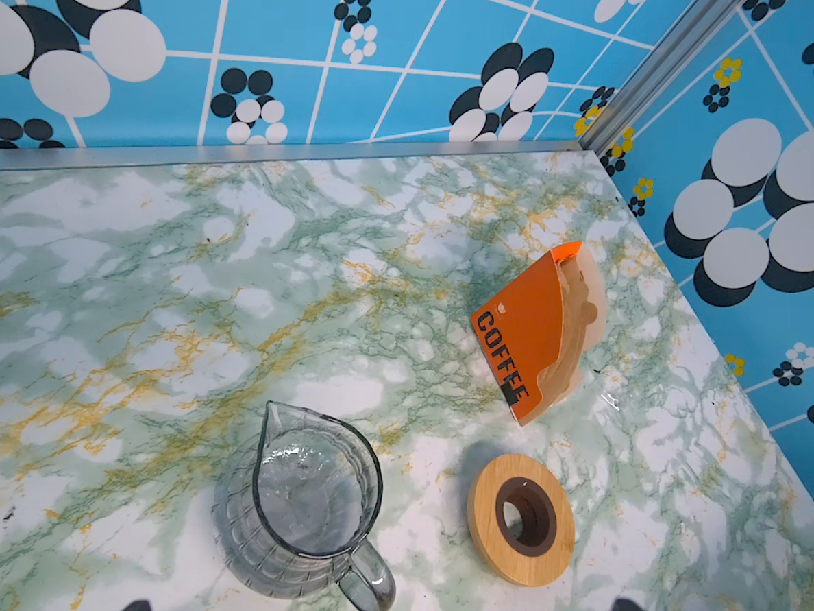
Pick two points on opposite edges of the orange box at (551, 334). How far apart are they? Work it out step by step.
Physical size ≈ 10.3 cm
Opposite edges: (513, 281), (580, 374)
Size in the image = sqrt((580 - 513)^2 + (374 - 281)^2) = 115 px
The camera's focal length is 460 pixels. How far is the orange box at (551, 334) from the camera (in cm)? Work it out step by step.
Distance = focal length * physical size / size in the image = 460 * 10.3 / 115 = 41.2 cm
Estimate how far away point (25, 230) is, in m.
0.354
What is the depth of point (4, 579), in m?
0.270
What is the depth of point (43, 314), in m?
0.335
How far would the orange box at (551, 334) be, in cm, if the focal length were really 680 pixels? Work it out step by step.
Distance = focal length * physical size / size in the image = 680 * 10.3 / 115 = 60.9 cm
